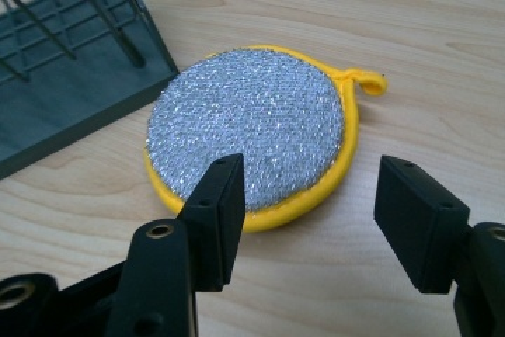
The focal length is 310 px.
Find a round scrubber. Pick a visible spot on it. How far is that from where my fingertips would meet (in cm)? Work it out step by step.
Where the fingertips would meet: pixel (309, 186), depth: about 11.2 cm
Round scrubber: pixel (260, 103), depth: about 16.2 cm
Ahead = object depth - fingertip depth = 16.2 - 11.2 = 5.0 cm
Right of the fingertips: about -2.2 cm
Down from the fingertips: about -4.1 cm
Distance = sqrt(ahead^2 + right^2 + down^2) = sqrt(5.0^2 + (-2.2)^2 + (-4.1)^2) = 6.8 cm
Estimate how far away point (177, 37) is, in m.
0.23
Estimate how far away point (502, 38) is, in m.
0.21
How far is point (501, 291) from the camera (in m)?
0.06
